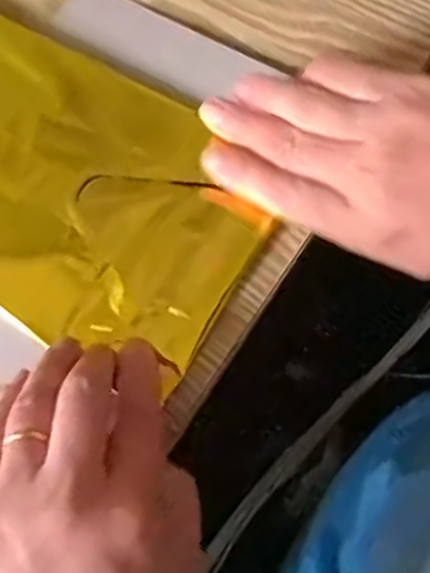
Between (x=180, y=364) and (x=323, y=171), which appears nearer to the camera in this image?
(x=323, y=171)

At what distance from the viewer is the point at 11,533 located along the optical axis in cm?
24.4

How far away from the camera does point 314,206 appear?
0.284 m

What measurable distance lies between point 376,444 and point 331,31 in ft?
0.785

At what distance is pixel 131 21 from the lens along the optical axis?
0.356 meters

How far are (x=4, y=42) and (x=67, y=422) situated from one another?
20.7cm

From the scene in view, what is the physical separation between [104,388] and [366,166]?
0.433 ft

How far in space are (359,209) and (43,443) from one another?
0.148 m

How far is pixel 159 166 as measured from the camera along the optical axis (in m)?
0.327

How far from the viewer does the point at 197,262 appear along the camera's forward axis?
0.322 metres

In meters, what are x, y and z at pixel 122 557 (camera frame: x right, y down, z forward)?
(-0.030, 0.087, 0.242)

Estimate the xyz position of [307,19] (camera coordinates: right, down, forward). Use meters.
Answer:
(0.050, -0.142, 0.350)

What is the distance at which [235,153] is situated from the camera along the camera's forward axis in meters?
0.305

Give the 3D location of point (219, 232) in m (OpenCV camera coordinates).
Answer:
(0.003, -0.026, 0.324)

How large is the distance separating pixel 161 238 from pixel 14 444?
0.368 ft

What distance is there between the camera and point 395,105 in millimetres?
264

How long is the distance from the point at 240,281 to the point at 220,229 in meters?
0.026

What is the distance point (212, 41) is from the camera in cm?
35.1

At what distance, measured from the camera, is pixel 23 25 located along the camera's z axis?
0.352 metres
